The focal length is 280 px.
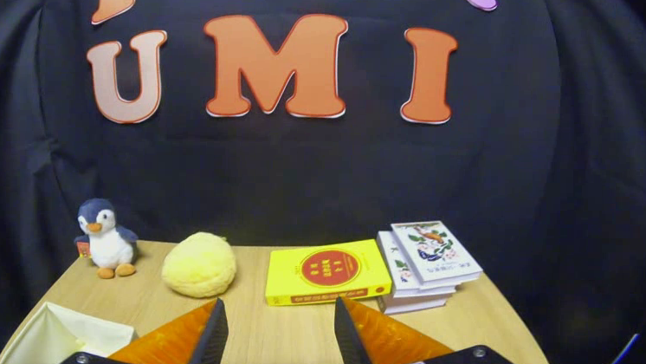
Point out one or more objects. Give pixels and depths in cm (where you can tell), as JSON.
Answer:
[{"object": "yellow book", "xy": [327, 271], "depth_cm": 57.2}, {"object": "small plush penguin", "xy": [106, 238], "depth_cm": 52.8}, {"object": "round yellow plush", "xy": [199, 263], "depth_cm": 50.5}, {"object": "cream-coloured box", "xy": [57, 349]}]

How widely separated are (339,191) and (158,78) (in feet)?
2.046

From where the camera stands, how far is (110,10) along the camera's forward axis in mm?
529

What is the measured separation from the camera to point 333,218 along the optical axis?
80.5 cm

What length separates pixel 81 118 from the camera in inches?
26.98

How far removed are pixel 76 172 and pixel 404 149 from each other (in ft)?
3.622

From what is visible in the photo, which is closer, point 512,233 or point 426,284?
point 426,284

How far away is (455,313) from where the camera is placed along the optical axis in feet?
1.627

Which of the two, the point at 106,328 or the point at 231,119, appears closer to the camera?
the point at 106,328

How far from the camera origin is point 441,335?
44.2 centimetres

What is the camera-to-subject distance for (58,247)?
709 mm

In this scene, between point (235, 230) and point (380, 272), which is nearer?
point (380, 272)

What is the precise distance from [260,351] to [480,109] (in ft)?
2.759

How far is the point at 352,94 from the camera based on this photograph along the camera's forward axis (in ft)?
2.224

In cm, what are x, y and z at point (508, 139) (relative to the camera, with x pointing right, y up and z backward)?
(57.0, 14.7, -72.1)

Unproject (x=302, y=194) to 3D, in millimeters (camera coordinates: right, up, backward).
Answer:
(-55, -39, -777)

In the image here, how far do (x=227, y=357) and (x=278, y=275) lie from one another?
231 mm

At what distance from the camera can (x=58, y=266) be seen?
70.0 cm
